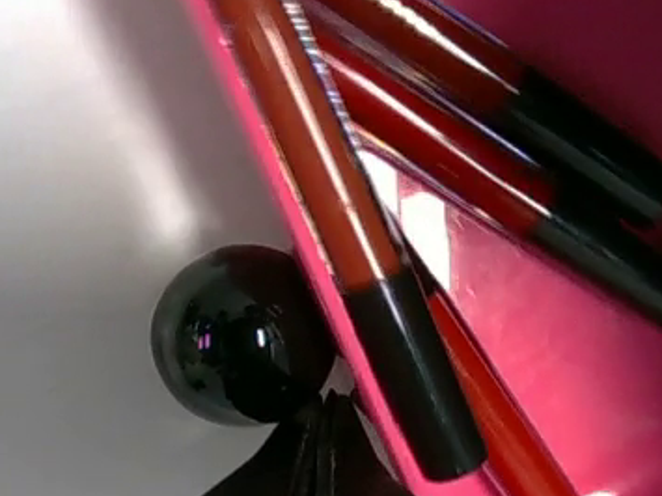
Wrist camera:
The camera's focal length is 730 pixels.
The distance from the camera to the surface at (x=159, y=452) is 144 millimeters.
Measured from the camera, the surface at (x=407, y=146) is 138 millimeters away.
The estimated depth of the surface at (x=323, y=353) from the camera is 128 millimeters.
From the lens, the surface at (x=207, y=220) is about 144 millimeters away.
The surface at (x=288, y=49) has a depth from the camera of 110 millimeters.
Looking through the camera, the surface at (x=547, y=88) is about 140 millimeters away.
